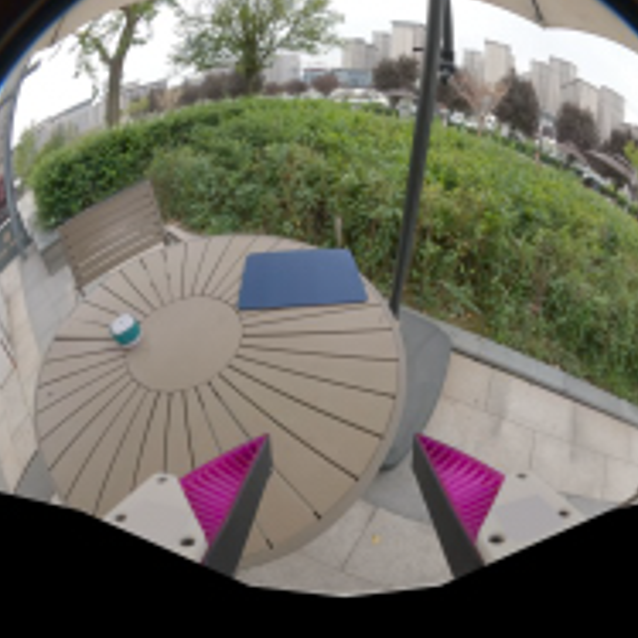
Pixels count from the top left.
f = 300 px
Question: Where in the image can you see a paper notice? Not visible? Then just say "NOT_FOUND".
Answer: NOT_FOUND

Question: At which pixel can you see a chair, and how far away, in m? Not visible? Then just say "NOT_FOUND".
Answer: x=107, y=233, 0.941m

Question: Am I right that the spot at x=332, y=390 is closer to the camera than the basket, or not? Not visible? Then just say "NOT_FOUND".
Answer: NOT_FOUND

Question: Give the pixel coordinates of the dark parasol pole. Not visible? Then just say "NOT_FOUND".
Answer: x=421, y=158

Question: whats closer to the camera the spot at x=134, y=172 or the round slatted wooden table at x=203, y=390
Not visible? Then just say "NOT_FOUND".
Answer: The nearer one is the round slatted wooden table at x=203, y=390.

